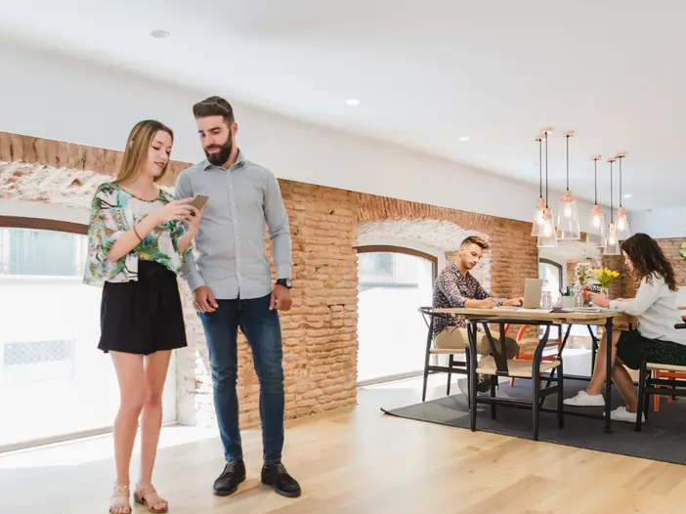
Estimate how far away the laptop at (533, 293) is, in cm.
470.3
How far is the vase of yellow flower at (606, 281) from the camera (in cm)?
466.8
